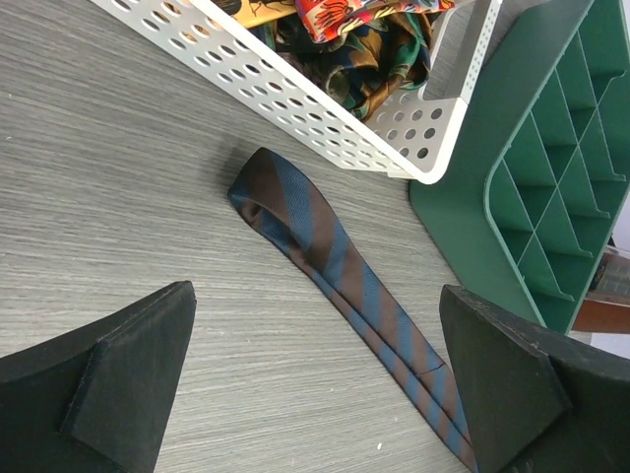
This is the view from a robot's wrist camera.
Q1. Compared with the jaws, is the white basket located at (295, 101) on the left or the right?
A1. That's left.

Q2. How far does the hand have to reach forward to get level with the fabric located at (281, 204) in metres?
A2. Close to 0.094 m.

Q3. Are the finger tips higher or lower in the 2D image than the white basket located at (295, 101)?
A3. The finger tips are lower in the 2D image.

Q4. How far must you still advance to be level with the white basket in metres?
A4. Close to 0.122 m.

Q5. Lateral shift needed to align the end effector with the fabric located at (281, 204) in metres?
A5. Something like 0.021 m to the left.

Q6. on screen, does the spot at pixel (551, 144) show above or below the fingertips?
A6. The spot at pixel (551, 144) appears above the fingertips in the image.

